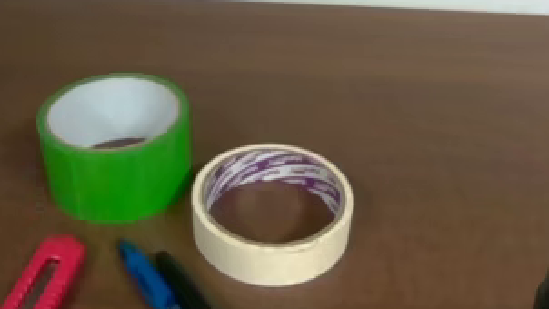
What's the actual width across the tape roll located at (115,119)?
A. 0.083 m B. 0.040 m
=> A. 0.083 m
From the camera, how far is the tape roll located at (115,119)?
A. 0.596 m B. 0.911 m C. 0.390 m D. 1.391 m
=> C. 0.390 m
